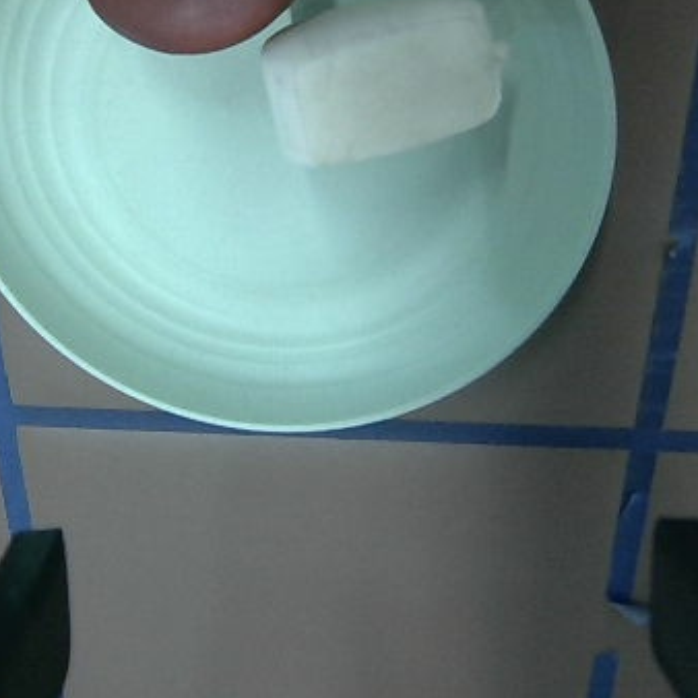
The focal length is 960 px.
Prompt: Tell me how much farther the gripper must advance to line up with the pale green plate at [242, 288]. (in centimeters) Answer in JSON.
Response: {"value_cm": 16.8}

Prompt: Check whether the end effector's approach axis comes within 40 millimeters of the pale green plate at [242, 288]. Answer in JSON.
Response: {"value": true}

